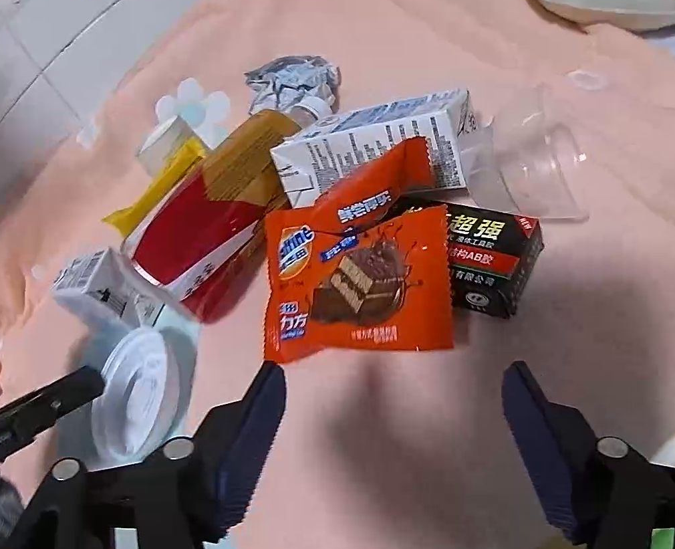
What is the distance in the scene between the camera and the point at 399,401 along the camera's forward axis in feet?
0.554

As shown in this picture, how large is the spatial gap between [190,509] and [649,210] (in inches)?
8.04

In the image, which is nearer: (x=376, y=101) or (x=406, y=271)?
(x=406, y=271)

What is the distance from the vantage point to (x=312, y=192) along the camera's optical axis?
236 mm

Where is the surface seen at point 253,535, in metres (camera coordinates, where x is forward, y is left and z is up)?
(0.162, 0.043, -0.122)

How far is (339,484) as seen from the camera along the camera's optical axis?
0.160 metres

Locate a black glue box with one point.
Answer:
(492, 257)

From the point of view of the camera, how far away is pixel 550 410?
82 millimetres

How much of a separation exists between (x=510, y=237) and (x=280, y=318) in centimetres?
11.7

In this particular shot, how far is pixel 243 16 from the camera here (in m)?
0.393

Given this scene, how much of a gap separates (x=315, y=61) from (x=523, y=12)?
199 mm

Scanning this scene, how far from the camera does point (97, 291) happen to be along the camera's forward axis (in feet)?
0.843

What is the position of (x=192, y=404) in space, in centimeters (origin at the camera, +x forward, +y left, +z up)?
(22.9, 8.9, -7.8)

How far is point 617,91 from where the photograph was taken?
198 millimetres

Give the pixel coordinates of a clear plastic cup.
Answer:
(538, 170)

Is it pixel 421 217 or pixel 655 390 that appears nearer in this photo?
pixel 655 390

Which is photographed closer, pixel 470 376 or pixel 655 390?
pixel 655 390

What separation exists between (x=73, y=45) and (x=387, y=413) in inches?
20.91

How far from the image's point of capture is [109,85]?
1.395ft
